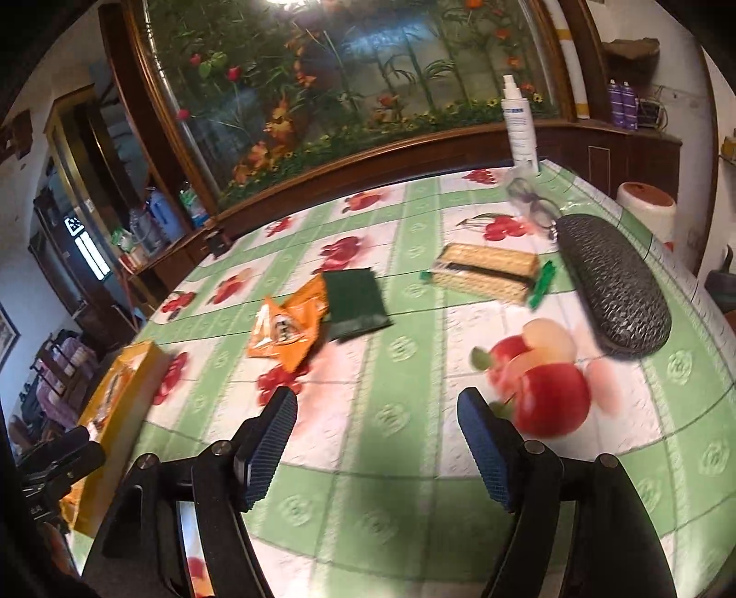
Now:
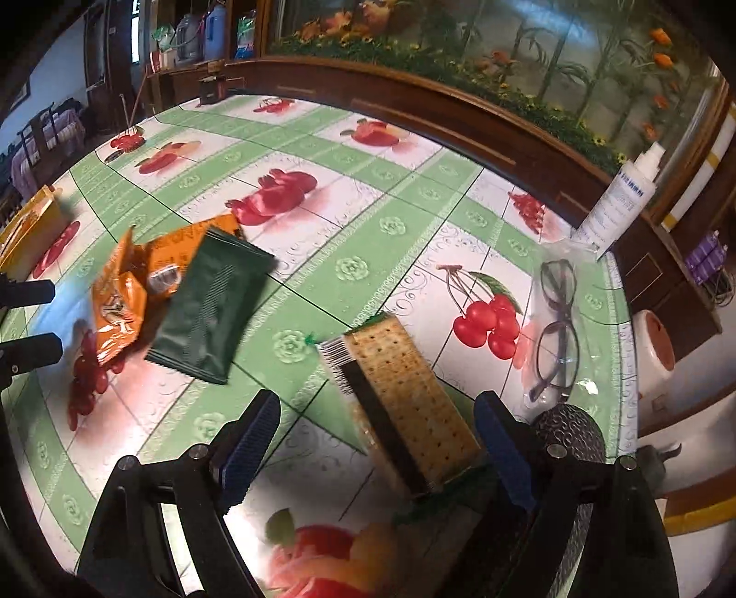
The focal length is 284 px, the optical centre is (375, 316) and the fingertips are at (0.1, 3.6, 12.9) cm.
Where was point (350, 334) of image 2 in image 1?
[439, 258]
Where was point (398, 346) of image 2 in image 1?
[464, 248]
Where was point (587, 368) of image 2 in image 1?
[565, 207]
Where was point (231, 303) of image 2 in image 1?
[367, 290]
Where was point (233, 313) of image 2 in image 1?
[372, 293]
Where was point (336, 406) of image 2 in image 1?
[460, 293]
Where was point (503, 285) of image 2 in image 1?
[495, 212]
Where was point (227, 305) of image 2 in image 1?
[366, 292]
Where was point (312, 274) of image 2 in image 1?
[397, 264]
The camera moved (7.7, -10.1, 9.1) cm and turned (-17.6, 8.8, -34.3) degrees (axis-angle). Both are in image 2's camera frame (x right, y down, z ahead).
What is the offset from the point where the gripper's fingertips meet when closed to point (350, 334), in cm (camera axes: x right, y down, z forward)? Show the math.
Same point in image 1: (439, 258)
Lens distortion: small
Without the rotation = (439, 258) rotated by (17.6, -8.8, 34.3) degrees = (449, 206)
Shift in y = 206 − 334 = -128 px
Pixels from centre = 206 − 316 = -110 px
Depth = (focal length × move down − pixels from centre × move ahead) ÷ shift = (284 × (-10.1) − (-110) × 9.1) ÷ (-128) = (-2868.4 − (-1001)) ÷ (-128) = -1867.4 ÷ (-128) = 14.6 cm
Right of the camera = (x − centre x) × depth ÷ focal length = (350 − 375) × 14.6 ÷ 284 = -1.3 cm
Down from the camera = (y − centre y) × depth ÷ focal length = (334 − 316) × 14.6 ÷ 284 = 0.9 cm
From the fingertips = (right, down, depth) − fingertips = (-1.3, 0.9, 14.6) − (0.1, 3.6, 12.9) = (-1.4, -2.7, 1.7) cm
Between the fingers? no
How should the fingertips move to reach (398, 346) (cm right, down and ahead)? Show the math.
Same point in image 1: (464, 248)
Lens distortion: small
Without the rotation = (464, 248) rotated by (17.6, -8.8, 34.3) degrees = (476, 213)
Shift in y = 213 − 346 = -133 px
Pixels from centre = 213 − 316 = -103 px
Depth = (focal length × move down − pixels from centre × move ahead) ÷ shift = (284 × (-10.1) − (-103) × 9.1) ÷ (-133) = (-2868.4 − (-937.3)) ÷ (-133) = -1931.1 ÷ (-133) = 14.5 cm
Right of the camera = (x − centre x) × depth ÷ focal length = (398 − 375) × 14.5 ÷ 284 = 1.2 cm
Down from the camera = (y − centre y) × depth ÷ focal length = (346 − 316) × 14.5 ÷ 284 = 1.5 cm
From the fingertips = (right, down, depth) − fingertips = (1.2, 1.5, 14.5) − (0.1, 3.6, 12.9) = (1.1, -2.1, 1.6) cm
Between the fingers? no
